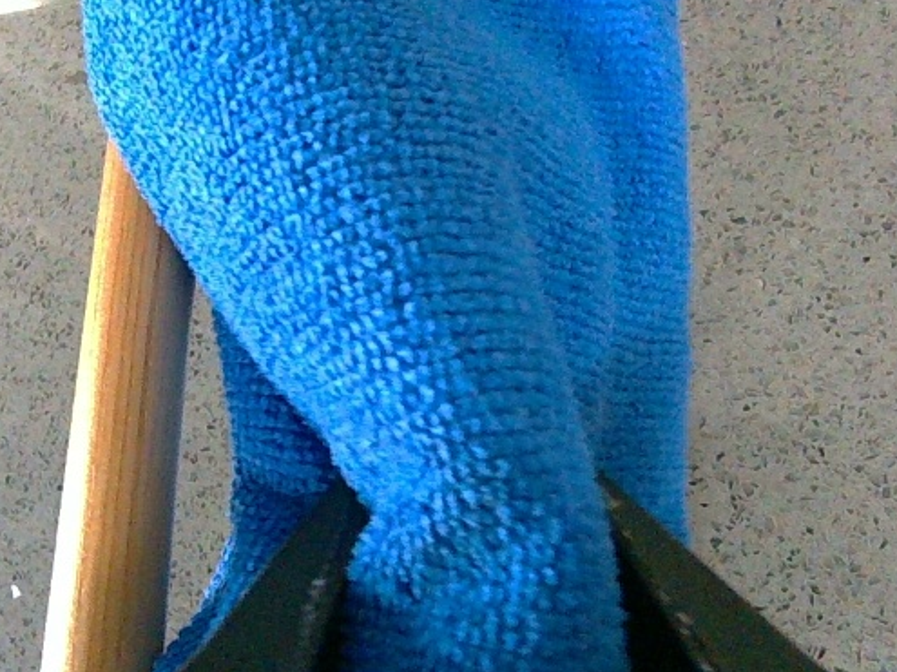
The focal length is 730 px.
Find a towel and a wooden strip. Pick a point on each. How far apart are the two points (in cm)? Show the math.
Towel: pixel (392, 115), depth ~ 7.6 cm
Wooden strip: pixel (111, 567), depth ~ 9.0 cm
Offset in the image plane ~ 6.3 cm
Depth offset = 9.0 - 7.6 = 1.4 cm
Straight-line distance = sqrt(offset in the image plane**2 + depth offset**2) = sqrt(6.3**2 + 1.4**2) = 6.5 cm
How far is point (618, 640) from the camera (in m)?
0.07
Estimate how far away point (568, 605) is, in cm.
6.7
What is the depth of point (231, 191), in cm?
8.0
